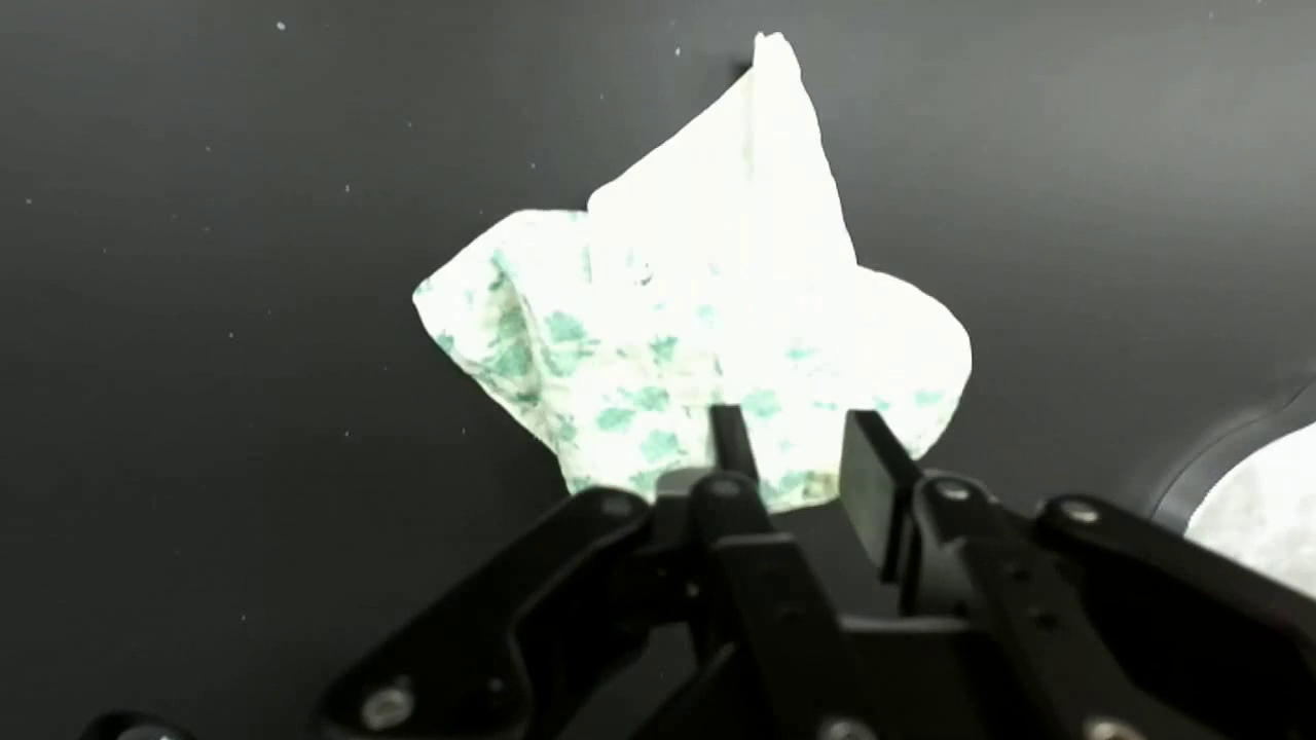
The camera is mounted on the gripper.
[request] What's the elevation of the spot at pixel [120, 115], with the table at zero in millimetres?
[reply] Roughly 0 mm
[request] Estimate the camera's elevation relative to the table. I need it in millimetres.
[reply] Roughly 304 mm
